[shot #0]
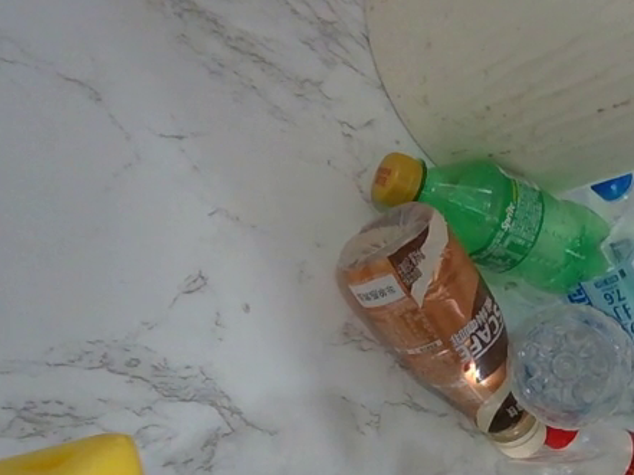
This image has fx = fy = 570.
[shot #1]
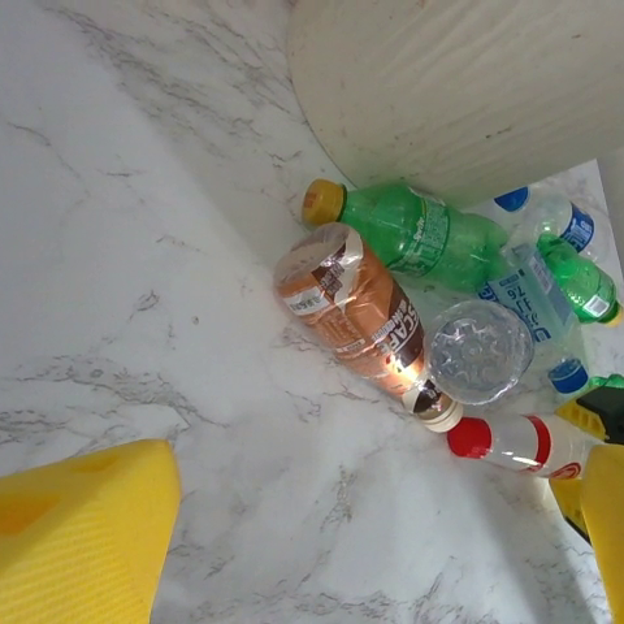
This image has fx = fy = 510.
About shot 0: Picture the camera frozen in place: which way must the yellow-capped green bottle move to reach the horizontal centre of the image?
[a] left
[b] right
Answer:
[a] left
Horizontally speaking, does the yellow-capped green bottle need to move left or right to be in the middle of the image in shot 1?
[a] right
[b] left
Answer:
[b] left
